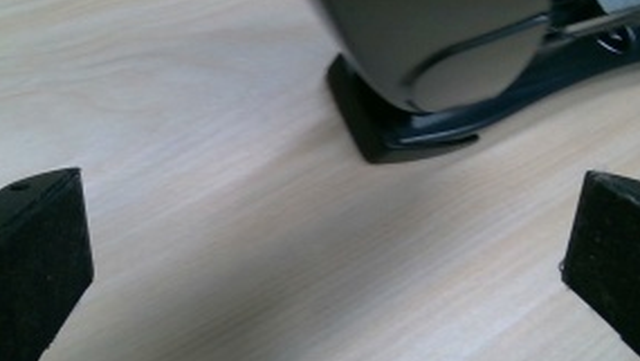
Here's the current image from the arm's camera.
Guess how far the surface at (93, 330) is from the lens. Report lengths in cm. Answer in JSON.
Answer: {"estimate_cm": 14.2}
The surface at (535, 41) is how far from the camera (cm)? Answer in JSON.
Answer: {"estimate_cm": 12.5}
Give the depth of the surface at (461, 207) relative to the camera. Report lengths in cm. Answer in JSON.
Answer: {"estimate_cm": 19.3}
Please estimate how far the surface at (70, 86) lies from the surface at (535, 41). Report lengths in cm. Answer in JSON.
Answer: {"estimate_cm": 14.7}
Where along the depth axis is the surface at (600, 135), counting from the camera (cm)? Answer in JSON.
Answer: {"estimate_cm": 22.7}
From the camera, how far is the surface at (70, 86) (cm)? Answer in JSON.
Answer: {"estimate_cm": 16.6}
